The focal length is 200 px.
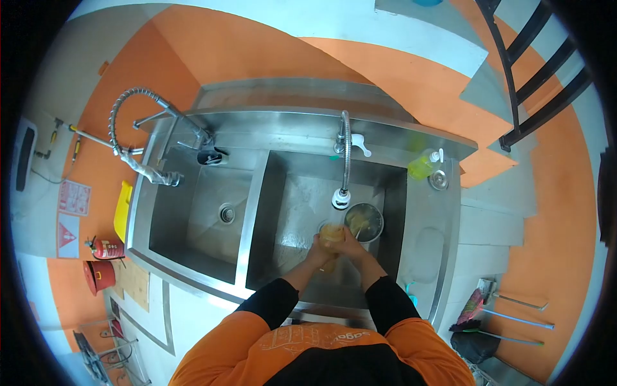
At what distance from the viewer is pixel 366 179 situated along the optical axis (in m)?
0.962

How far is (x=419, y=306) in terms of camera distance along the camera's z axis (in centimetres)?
53.8

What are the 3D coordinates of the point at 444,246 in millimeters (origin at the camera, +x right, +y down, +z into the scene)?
(466, 177, 561)

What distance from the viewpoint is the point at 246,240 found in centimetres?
63.7

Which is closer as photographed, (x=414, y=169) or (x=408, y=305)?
(x=408, y=305)

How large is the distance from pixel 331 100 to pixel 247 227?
151.0cm

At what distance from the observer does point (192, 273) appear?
2.067 feet

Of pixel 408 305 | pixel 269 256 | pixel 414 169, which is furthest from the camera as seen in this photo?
pixel 269 256

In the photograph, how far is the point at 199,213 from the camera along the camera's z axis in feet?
3.294

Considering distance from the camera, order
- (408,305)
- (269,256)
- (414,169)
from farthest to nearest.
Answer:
(269,256), (414,169), (408,305)

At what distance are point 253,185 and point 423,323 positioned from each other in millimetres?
650

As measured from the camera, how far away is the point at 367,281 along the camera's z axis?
49.0cm

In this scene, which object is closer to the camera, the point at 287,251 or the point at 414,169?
the point at 414,169

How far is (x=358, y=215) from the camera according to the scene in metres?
0.876

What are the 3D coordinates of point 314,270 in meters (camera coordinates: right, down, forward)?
(0.007, 0.217, 0.550)

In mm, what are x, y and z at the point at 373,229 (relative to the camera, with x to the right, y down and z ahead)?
(280, 154, 861)

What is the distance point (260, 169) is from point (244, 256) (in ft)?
1.013

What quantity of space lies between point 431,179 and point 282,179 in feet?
2.178

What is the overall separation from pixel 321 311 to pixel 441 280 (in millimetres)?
435

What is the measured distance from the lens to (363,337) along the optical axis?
10.81 inches

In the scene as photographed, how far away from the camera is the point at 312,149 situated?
0.686 meters

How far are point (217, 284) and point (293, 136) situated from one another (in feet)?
2.017
